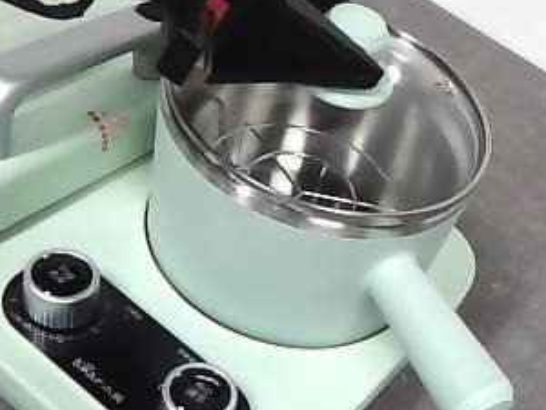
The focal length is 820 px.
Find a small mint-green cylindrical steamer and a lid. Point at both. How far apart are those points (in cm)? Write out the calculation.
Small mint-green cylindrical steamer: pixel (303, 205), depth ≈ 33.5 cm
Lid: pixel (375, 163), depth ≈ 43.7 cm
Difference in the image plane ≈ 5.2 cm
Depth difference = 43.7 - 33.5 = 10.2 cm
Distance = √(difference in the image plane² + depth difference²) = √(5.2² + 10.2²) = 11.4 cm
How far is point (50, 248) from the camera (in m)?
0.37
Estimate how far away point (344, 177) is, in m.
0.44
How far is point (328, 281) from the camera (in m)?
0.36
